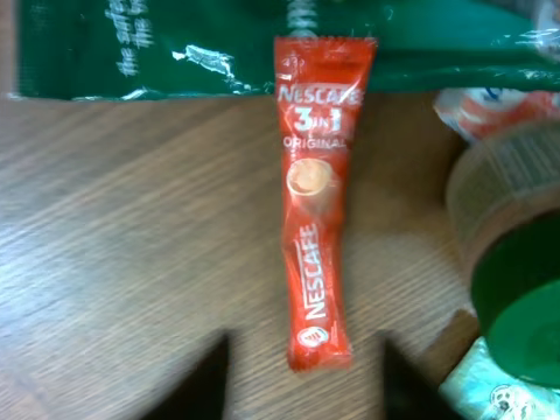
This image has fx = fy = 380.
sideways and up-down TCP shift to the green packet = 72 mm left and 66 mm up
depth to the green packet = 145 mm
